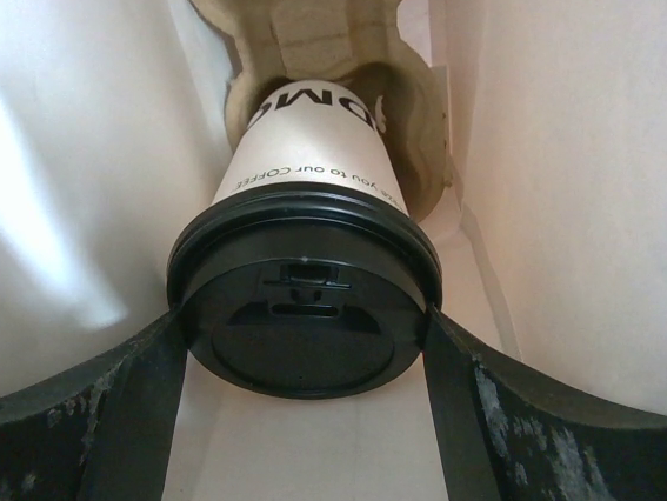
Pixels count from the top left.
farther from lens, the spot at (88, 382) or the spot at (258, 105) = The spot at (258, 105).
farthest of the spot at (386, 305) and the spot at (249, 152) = The spot at (249, 152).
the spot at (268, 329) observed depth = 5 inches.
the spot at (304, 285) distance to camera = 5 inches.
